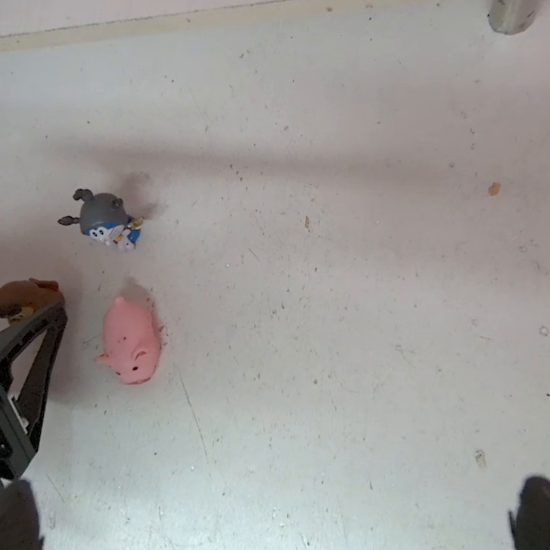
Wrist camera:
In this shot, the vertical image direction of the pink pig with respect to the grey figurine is down.
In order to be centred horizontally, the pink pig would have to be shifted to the right.
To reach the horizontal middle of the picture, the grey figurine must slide right.
